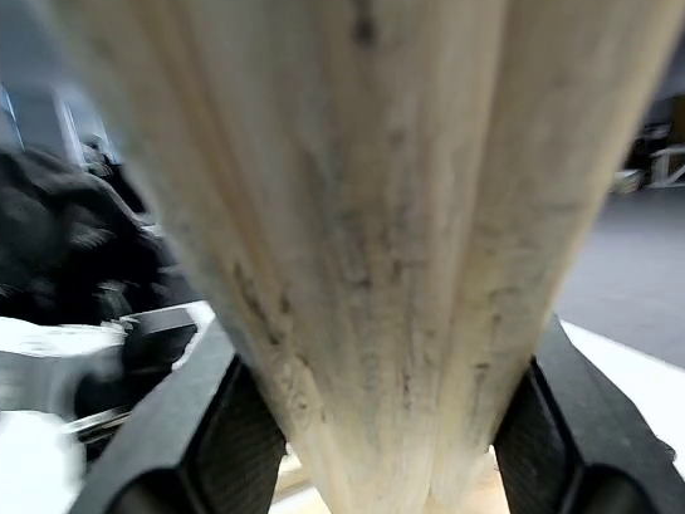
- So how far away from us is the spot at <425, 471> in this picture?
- 7.8 cm
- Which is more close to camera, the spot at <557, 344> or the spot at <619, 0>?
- the spot at <619, 0>
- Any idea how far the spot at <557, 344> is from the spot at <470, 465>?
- 3.4 cm
